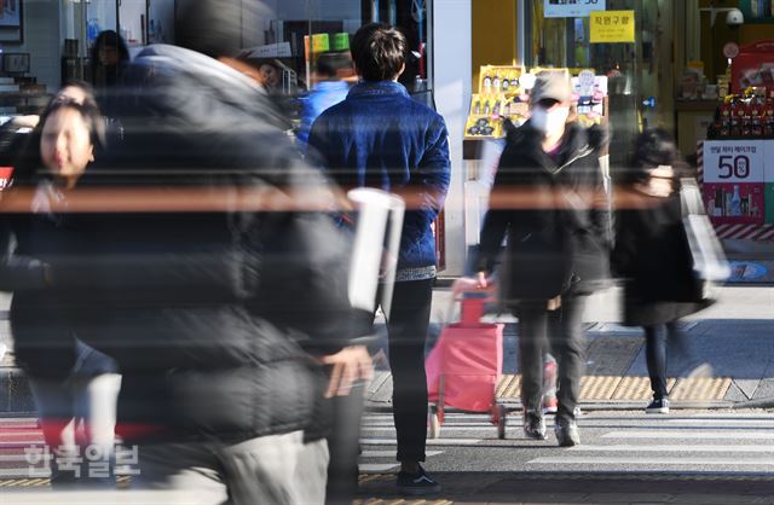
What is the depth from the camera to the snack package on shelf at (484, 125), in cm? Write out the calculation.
Edge pixels: (465, 127), (502, 126)
Physical size across the view ≈ 28.9 cm
Size in pixels = √((502 − 465)² + (127 − 126)²) = 37 px
Focal length ≈ 3000 px
Distance from the camera = focal length × physical size / size in pixels = 3000 × 28.9 / 37 = 2343.2 cm
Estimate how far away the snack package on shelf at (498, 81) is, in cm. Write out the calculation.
Edge pixels: (479, 72), (525, 72)
Physical size across the view ≈ 36.0 cm
Size in pixels = 525 − 479 = 46 px
Distance from the camera = focal length × physical size / size in pixels = 3000 × 36.0 / 46 = 2347.8 cm
